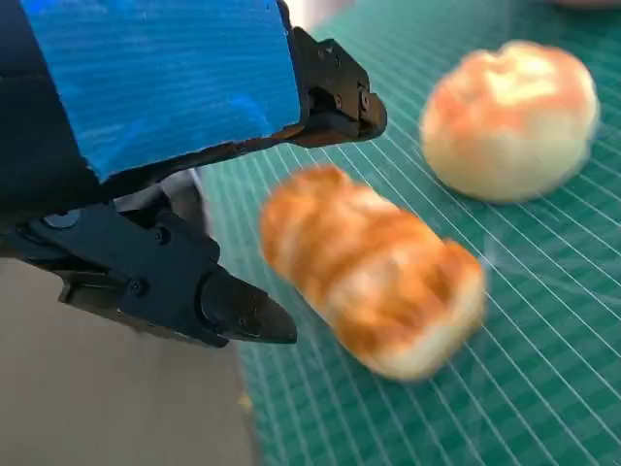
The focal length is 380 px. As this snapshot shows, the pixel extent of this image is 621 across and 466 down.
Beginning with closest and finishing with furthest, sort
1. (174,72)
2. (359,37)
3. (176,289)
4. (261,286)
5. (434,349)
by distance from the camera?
(174,72), (176,289), (434,349), (261,286), (359,37)

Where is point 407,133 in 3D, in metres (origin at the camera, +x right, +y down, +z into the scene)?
(0.062, -0.064, 0.240)

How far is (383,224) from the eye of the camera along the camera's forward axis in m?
0.143

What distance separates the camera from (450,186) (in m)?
0.193

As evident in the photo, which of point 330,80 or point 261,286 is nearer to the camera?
point 330,80

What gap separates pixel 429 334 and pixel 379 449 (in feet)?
0.165

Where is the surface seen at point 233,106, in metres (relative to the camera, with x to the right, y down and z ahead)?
(-0.013, -0.021, 0.063)

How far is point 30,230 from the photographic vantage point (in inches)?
2.51

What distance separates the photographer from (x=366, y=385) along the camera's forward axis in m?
0.156

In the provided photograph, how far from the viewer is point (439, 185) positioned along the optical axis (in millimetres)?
204

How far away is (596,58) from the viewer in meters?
0.209

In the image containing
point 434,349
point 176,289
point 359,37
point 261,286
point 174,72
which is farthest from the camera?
point 359,37

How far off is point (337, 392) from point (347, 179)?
0.093 meters

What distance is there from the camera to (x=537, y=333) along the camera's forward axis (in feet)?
0.460

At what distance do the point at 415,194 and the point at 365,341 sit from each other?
0.344 feet

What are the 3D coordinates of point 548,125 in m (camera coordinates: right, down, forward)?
(0.097, -0.044, 0.152)

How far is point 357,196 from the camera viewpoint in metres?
0.162

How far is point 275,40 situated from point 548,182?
150 millimetres

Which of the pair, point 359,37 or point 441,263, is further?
point 359,37

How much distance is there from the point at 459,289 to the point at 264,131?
9.0cm

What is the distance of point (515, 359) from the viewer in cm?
13.8

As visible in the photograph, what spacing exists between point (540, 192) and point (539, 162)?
1.8 centimetres
